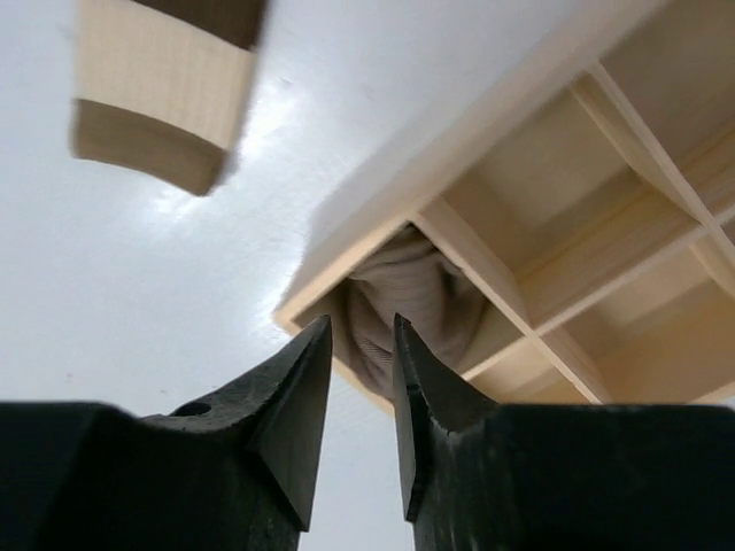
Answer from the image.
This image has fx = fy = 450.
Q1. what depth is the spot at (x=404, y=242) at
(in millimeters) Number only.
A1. 183

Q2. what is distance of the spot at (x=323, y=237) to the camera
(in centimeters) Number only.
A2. 23.4

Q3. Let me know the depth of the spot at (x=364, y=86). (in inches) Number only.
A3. 7.7

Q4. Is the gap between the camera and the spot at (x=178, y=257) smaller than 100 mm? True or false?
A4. false

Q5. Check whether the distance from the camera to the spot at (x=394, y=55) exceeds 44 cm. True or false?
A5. false

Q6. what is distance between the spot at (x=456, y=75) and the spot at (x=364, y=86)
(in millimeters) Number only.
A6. 40

